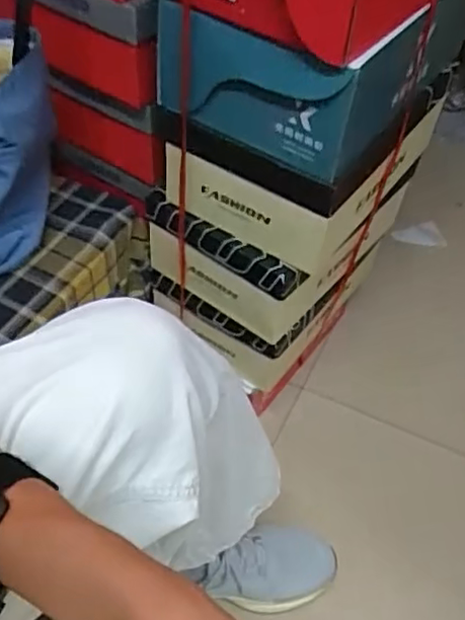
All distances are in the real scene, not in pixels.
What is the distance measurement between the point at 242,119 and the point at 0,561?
1.606ft

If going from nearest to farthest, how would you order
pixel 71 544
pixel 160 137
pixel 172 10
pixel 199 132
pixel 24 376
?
pixel 71 544
pixel 24 376
pixel 172 10
pixel 199 132
pixel 160 137

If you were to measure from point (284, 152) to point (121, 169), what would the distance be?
30.6cm

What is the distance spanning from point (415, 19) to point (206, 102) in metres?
0.205

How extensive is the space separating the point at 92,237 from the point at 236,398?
39.4 cm

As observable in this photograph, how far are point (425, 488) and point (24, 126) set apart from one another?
755mm

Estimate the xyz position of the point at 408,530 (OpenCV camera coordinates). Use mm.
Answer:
(271, 341, 957)

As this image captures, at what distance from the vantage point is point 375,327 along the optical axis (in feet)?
3.779

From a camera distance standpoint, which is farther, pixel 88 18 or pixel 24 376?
pixel 88 18

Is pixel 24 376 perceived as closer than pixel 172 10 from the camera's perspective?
Yes

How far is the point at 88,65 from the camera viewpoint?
74.9 cm

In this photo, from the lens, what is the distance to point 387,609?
915mm

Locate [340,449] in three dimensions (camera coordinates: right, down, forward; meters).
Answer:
(0.171, 0.223, 0.993)

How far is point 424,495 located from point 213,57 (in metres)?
0.702

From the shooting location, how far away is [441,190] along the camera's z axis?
1316 mm

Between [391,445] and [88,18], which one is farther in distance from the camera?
[391,445]

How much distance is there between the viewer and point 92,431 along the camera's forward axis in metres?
0.335

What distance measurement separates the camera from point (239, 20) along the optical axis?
0.570m

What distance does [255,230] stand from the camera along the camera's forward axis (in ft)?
2.343

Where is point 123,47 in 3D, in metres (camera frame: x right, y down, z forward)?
(-0.116, -0.273, 0.690)

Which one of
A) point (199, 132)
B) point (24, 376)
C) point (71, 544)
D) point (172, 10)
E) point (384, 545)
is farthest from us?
point (384, 545)

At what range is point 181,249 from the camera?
79.8 cm

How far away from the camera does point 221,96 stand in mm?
638
